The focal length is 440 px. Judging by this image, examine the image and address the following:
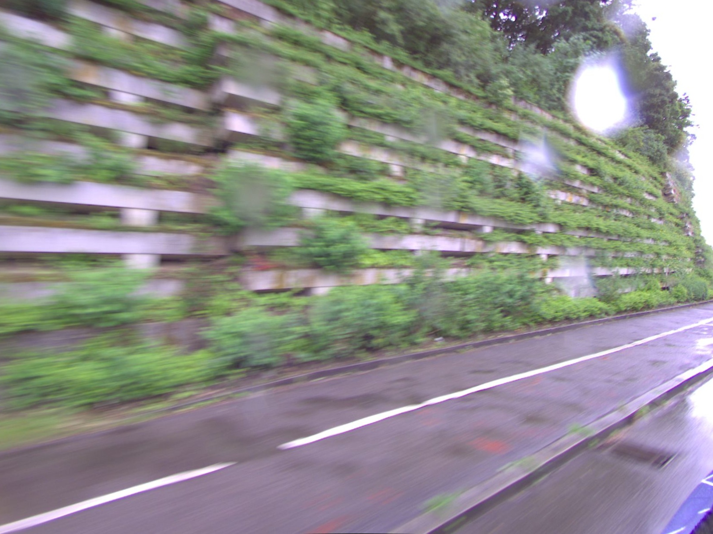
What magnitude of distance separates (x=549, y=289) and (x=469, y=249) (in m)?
2.86

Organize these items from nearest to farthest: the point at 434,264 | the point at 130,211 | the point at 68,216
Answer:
the point at 68,216
the point at 130,211
the point at 434,264

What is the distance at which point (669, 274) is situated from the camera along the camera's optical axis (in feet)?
59.3

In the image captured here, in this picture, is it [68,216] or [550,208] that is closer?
[68,216]

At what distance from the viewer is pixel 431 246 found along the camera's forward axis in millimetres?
8460

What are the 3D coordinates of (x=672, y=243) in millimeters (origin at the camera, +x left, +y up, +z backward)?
(-14784, 1063, -20582)

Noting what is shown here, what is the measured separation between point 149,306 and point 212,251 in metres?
1.25

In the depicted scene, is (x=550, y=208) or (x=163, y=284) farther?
(x=550, y=208)

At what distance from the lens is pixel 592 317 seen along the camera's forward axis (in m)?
10.5

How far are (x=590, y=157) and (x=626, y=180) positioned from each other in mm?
3407

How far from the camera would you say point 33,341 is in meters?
4.28

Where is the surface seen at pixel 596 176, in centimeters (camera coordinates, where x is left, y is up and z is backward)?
(-846, 307, -1547)

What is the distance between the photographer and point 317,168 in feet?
23.5

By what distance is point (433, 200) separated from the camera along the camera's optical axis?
8.57 m

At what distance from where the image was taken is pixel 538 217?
433 inches

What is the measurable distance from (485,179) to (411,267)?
3655mm

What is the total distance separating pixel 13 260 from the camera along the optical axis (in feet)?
16.9

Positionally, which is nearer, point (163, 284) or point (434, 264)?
point (163, 284)

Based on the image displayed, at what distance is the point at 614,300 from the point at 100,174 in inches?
497

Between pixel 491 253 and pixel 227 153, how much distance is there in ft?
20.3

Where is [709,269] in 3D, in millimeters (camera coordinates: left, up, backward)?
(-23173, -149, -28806)

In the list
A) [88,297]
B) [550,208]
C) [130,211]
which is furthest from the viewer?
[550,208]

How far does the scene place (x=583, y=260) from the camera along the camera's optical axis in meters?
12.4
